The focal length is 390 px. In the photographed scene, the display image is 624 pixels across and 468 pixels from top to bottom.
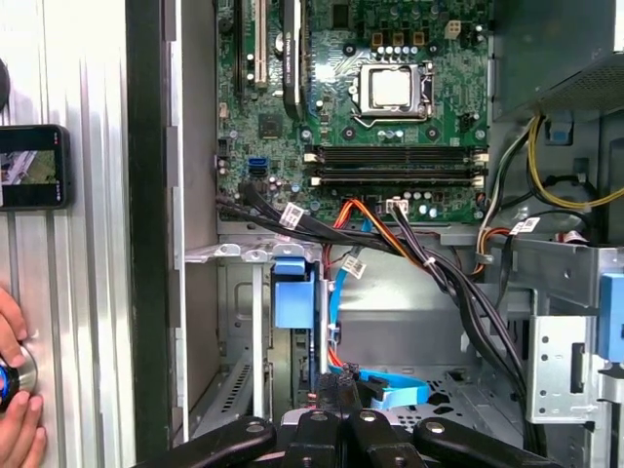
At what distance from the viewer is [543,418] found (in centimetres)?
21.2

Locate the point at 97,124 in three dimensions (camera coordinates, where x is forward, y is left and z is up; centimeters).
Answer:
(37.1, 20.8, 11.1)

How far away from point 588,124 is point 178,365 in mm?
401

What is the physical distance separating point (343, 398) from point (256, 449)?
1.92 inches

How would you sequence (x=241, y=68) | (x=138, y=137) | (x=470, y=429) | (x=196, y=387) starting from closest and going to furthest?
(x=470, y=429)
(x=138, y=137)
(x=196, y=387)
(x=241, y=68)

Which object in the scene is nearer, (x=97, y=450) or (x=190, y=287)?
(x=190, y=287)

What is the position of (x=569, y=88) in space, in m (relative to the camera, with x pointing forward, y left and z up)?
(0.263, -0.178, 0.104)

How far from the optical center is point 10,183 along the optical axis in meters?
0.365

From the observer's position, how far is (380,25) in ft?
1.129

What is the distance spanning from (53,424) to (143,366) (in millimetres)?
284

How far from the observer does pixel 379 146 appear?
0.343 metres

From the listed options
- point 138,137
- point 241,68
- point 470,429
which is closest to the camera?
point 470,429

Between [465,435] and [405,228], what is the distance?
0.213 metres

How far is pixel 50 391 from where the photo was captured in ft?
1.275

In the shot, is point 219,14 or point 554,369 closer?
point 554,369

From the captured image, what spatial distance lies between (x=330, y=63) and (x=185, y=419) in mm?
304

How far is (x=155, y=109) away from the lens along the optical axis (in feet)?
0.640

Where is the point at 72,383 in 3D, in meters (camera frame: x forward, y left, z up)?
(0.387, 0.243, -0.148)

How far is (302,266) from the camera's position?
0.212 metres

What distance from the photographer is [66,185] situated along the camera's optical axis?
36.5 centimetres

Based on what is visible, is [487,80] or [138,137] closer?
[138,137]

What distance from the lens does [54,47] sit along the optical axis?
14.49 inches

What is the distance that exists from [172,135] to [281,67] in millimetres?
182
